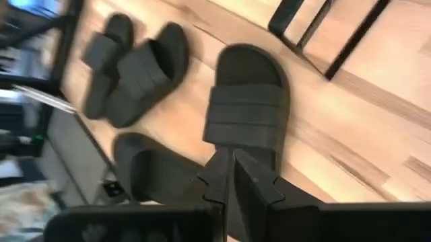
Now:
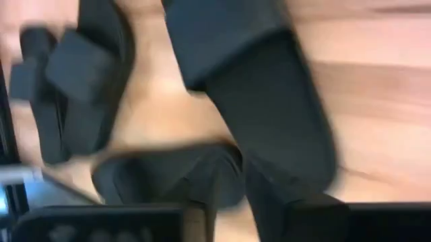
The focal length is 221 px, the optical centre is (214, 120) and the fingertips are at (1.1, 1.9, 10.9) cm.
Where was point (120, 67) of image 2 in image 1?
[169, 86]
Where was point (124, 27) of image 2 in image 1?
[185, 62]
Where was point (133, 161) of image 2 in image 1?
[148, 151]
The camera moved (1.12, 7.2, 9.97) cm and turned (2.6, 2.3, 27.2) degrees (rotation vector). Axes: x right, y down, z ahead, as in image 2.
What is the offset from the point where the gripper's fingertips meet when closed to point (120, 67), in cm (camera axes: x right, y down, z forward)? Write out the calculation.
Match in image 1: (169, 86)
Lens distortion: small
Without the rotation = (169, 86) rotated by (-2.6, -2.3, -27.2) degrees = (152, 122)
Shift in y = 122 − 67 = 55 px
Pixels from centre = 122 − 120 = 2 px
Depth = (focal length × move down − pixels from centre × move ahead) / shift = (221 × 7.2 − 2 × 9.97) / 55 = (1591.2 − 19.94) / 55 = 1571.26 / 55 = 28.6 cm
Right of the camera ≈ -12.2 cm
Down from the camera ≈ -7.0 cm
From the fingertips = (right, down, depth) − fingertips = (-12.2, -7.0, 28.6) − (1.1, 1.9, 10.9) = (-13.3, -8.9, 17.7) cm
Is that point where the fingertips would close? no
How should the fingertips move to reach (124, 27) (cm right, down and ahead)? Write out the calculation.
Match in image 1: (185, 62)
Lens distortion: small
Without the rotation = (185, 62) rotated by (-2.6, -2.3, -27.2) degrees = (156, 93)
Shift in y = 93 − 27 = 66 px
Pixels from centre = 93 − 120 = -27 px
Depth = (focal length × move down − pixels from centre × move ahead) / shift = (221 × 7.2 − (-27) × 9.97) / 66 = (1591.2 − (-269.19)) / 66 = 1860.39 / 66 = 28.2 cm
Right of the camera ≈ -11.6 cm
Down from the camera ≈ -12.1 cm
From the fingertips = (right, down, depth) − fingertips = (-11.6, -12.1, 28.2) − (1.1, 1.9, 10.9) = (-12.7, -14.0, 17.3) cm
Is that point where the fingertips would close? no
